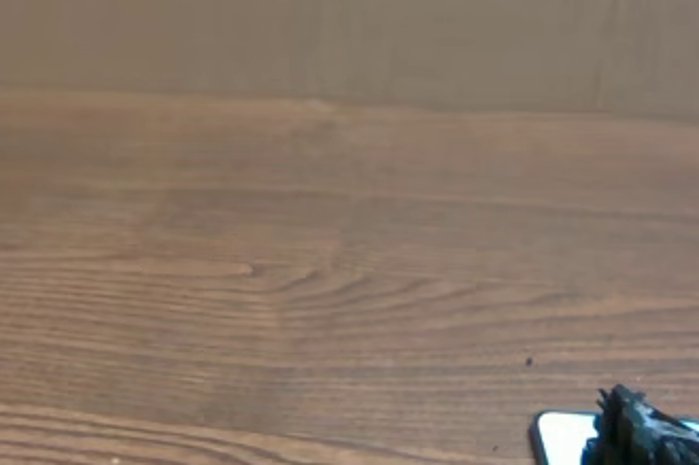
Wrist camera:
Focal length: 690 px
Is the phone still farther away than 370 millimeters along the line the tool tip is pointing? Nope
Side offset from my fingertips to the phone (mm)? 124 millimeters right
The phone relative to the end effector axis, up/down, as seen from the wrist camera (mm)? 152 millimeters down
